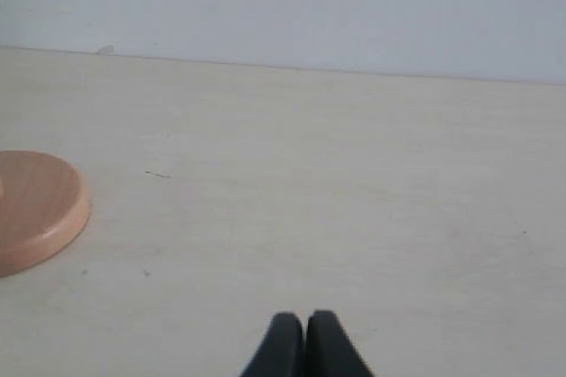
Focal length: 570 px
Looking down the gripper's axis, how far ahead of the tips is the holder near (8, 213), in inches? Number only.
10.3
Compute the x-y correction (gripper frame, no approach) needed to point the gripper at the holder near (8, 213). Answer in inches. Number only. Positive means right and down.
[-7.8, 2.8]
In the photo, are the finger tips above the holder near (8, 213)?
no
